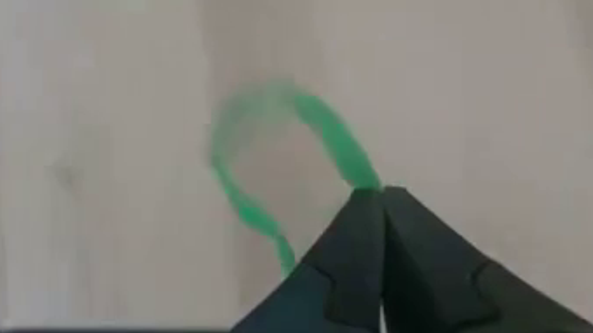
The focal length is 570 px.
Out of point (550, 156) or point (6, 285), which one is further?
point (6, 285)

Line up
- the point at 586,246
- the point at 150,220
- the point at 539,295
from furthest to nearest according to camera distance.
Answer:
the point at 150,220
the point at 586,246
the point at 539,295

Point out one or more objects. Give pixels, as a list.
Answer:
- green rubber band (271, 149)

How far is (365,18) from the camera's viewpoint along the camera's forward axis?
0.215 m

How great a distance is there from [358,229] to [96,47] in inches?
7.11

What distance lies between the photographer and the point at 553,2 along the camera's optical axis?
20.5 cm

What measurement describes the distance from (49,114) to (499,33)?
17.9cm

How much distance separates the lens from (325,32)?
0.217m

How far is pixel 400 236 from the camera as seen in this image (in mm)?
82

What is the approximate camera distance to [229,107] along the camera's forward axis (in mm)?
220

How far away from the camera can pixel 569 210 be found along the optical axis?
19.8cm

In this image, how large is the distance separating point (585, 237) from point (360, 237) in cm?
14.9

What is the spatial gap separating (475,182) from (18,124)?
180 mm

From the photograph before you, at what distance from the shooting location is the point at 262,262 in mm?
213

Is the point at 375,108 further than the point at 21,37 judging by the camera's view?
No

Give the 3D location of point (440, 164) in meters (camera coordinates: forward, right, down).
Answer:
(0.206, 0.053, -0.001)

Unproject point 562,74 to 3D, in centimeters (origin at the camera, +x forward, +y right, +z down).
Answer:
(20.2, 9.8, -3.4)

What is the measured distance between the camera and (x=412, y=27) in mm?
212
